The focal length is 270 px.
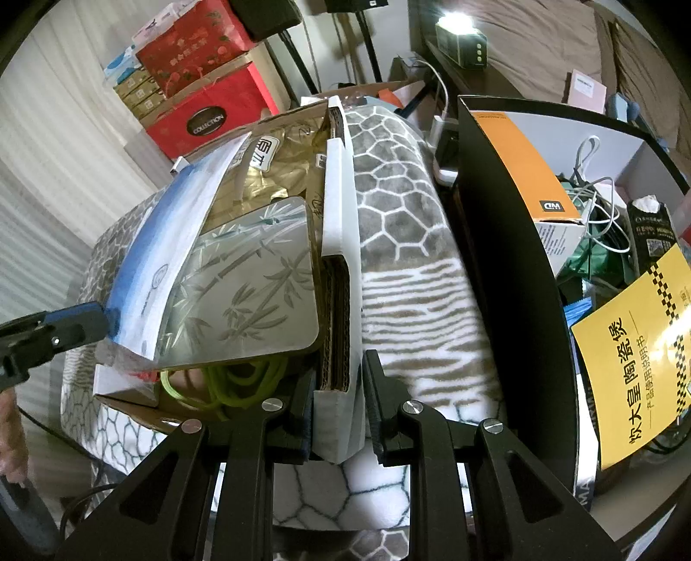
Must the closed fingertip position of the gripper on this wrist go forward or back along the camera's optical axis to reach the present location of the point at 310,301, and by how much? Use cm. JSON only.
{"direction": "back", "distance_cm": 2.5}

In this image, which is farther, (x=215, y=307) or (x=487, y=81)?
(x=487, y=81)

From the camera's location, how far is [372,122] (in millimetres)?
255

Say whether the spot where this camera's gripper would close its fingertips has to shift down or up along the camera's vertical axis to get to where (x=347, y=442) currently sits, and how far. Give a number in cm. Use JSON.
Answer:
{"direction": "down", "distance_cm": 2.3}

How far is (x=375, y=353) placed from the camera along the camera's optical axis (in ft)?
0.363

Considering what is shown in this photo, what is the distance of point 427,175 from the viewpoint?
210 millimetres

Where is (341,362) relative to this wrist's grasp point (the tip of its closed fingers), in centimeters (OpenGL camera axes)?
(0.0, 0.8, 3.2)

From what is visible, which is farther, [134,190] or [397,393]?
[134,190]

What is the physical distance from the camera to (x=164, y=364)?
0.116 metres

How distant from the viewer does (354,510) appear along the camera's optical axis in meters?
0.107

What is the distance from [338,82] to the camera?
817 mm

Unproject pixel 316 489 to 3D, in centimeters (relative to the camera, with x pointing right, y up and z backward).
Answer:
(-1.2, -11.4, -11.8)

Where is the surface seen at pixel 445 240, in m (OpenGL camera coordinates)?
(0.072, 0.031, -0.169)

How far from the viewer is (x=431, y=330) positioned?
0.475 feet

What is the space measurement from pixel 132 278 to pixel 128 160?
2.072ft

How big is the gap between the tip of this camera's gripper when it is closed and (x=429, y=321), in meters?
0.057

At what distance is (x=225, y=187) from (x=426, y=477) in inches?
6.82

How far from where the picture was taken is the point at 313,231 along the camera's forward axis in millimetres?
116

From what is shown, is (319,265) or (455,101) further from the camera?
(455,101)

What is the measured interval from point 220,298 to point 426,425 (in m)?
0.102

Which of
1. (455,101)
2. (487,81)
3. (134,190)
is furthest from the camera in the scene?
(134,190)

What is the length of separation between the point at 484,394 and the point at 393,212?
139mm

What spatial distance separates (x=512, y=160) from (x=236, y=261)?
172mm

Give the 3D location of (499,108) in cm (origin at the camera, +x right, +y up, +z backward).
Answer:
(14.2, 15.7, -16.3)

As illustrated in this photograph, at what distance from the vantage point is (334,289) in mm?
107

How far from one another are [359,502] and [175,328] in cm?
13.6

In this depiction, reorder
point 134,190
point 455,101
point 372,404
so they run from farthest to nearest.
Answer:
1. point 134,190
2. point 455,101
3. point 372,404
